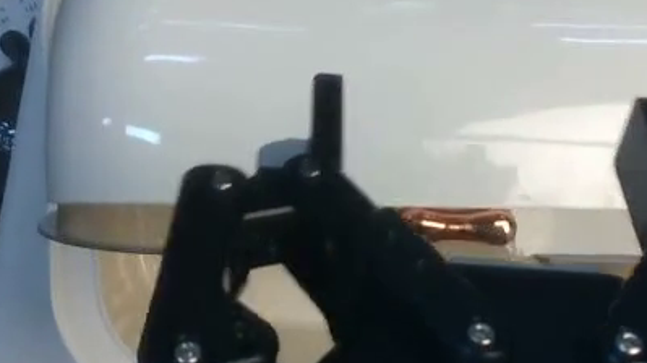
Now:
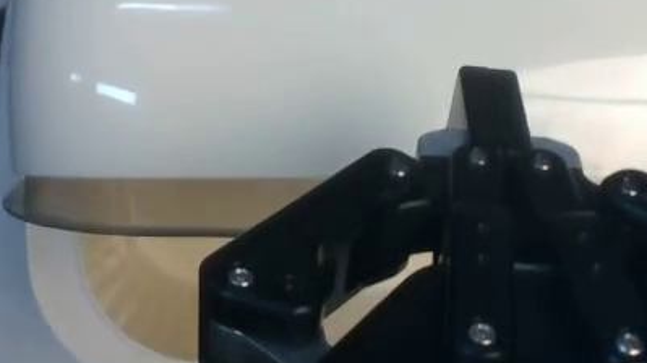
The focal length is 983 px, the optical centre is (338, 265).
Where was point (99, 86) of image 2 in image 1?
[128, 128]
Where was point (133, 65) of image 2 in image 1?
[158, 109]
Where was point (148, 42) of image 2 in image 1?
[171, 89]
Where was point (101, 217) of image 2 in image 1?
[128, 241]
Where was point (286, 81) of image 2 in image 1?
[292, 124]
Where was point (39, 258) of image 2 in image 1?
[58, 289]
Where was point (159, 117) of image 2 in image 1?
[180, 154]
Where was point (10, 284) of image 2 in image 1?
[21, 321]
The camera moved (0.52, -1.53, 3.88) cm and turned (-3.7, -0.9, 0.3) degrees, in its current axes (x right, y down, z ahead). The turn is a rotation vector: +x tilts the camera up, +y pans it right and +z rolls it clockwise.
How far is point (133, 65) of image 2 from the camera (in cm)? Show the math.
Match in image 1: (158, 109)
Lens distortion: small
With the camera's turn undone = (158, 109) rotated by (3.7, 0.9, -0.3) degrees = (171, 45)
Parallax in x = 171 − 133 = 38 px
Pixels from centre = 171 − 338 = -167 px
Depth = (focal length × move right − pixels from centre × move ahead) / parallax = (983 × 0.52 − (-167) × 3.88) / 38 = (511.16 − (-647.96)) / 38 = 1159.12 / 38 = 30.5 cm
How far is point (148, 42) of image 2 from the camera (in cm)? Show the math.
Match in image 1: (171, 89)
Lens distortion: small
With the camera's turn undone = (171, 89) rotated by (3.7, 0.9, -0.3) degrees = (184, 24)
Parallax in x = 184 − 148 = 36 px
Pixels from centre = 184 − 338 = -154 px
Depth = (focal length × move right − pixels from centre × move ahead) / parallax = (983 × 0.52 − (-154) × 3.88) / 36 = (511.16 − (-597.52)) / 36 = 1108.68 / 36 = 30.8 cm
